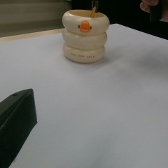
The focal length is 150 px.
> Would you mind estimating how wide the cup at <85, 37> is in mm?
97 mm
